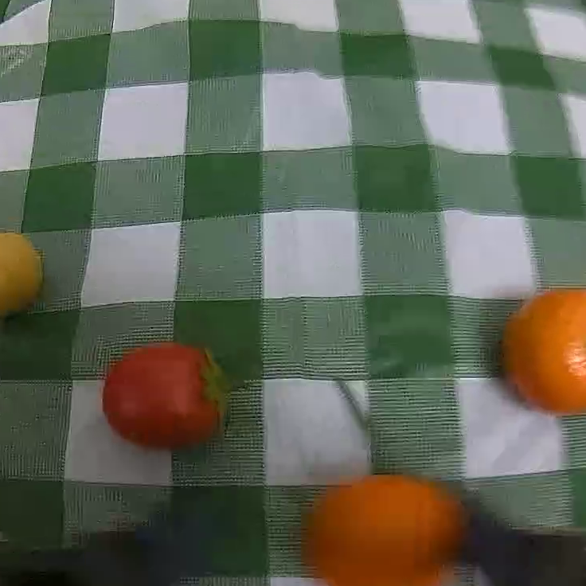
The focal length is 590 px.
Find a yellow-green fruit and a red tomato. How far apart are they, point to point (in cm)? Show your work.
Yellow-green fruit: at (4, 269), depth ≈ 16.8 cm
Red tomato: at (163, 391), depth ≈ 15.4 cm
Gap across the image ≈ 7.1 cm
Depth gap = 16.8 − 15.4 = 1.4 cm
Total distance = √(gap across the image² + depth gap²) = √(7.1² + 1.4²) = 7.2 cm
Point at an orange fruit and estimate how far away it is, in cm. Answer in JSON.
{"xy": [566, 345], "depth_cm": 16.0}
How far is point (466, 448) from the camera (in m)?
0.176
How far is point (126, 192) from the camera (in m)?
0.195
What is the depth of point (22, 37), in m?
0.202
